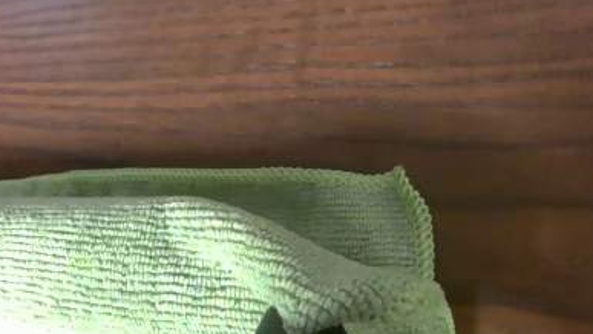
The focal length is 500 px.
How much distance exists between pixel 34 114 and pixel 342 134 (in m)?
0.14

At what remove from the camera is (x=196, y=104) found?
180 millimetres

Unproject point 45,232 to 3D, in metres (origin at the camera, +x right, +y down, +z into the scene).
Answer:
(-0.077, 0.020, 0.152)

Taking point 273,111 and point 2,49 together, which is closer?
point 273,111

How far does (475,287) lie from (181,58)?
0.13 metres

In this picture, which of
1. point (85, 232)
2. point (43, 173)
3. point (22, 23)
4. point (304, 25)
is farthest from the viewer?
point (22, 23)

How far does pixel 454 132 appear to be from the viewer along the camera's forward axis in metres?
0.14

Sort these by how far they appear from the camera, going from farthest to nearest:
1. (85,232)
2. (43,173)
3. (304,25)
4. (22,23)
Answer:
(22,23), (43,173), (304,25), (85,232)

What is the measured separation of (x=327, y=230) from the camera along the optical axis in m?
0.15

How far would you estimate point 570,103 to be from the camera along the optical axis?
0.438ft

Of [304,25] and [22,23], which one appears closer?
[304,25]

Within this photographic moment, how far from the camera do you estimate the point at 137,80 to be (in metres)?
0.19

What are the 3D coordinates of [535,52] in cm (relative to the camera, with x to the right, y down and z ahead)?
(6.7, -3.2, 13.9)

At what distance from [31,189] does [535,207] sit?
0.583 ft

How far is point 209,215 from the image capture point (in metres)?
0.13

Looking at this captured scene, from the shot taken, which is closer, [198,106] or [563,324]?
[563,324]

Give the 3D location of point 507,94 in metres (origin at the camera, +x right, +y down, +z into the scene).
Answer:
(0.060, -0.021, 0.140)

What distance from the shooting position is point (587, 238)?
12.7 centimetres

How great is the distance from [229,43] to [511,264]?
0.384ft

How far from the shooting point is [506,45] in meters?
0.14

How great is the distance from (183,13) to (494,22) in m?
0.11

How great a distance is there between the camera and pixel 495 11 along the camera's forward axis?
0.476 feet
